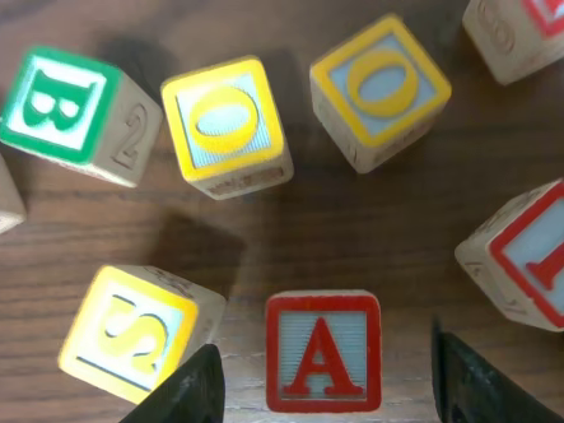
With depth held fixed, what translation aligns the gripper with the red-edged block at pixel 324,324? I need it in centimeters.
=> 0.2 cm to the right and 0.5 cm up
